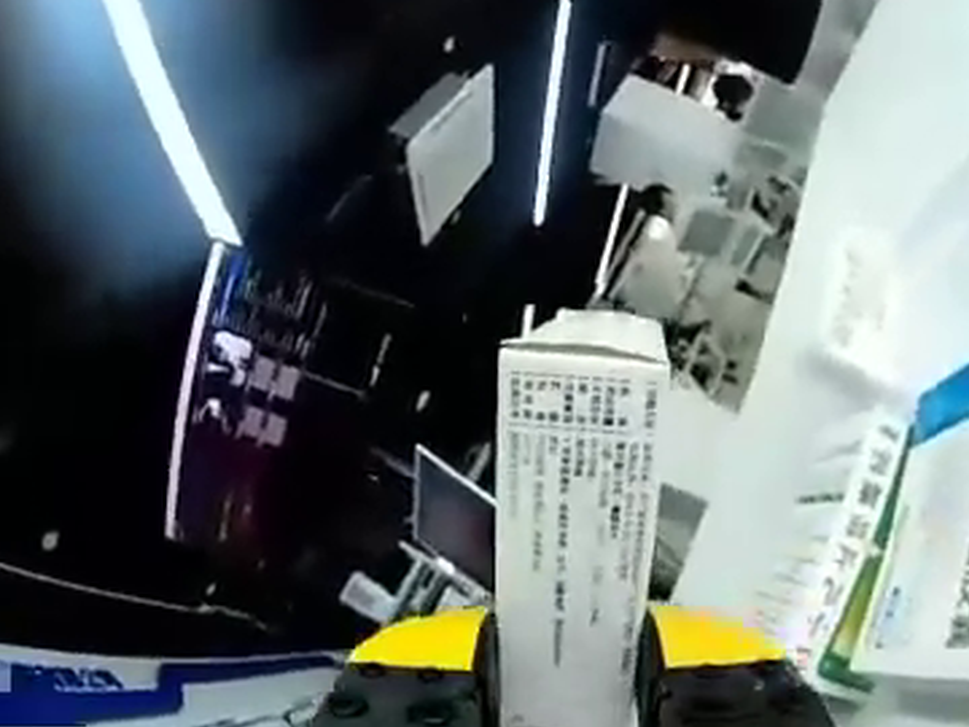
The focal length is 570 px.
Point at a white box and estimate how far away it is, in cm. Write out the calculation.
Location: (588, 375)
Endpoints: (495, 554), (651, 569)
Apparent size = √((651 − 495)² + (569 − 554)²) = 157 px
Real size ≈ 2.8 cm
Depth = focal length × real size ÷ apparent size = 570 × 2.8 ÷ 157 = 10.2 cm
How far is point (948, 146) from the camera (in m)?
0.39
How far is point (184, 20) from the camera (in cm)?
160.2
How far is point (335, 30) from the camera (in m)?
2.40
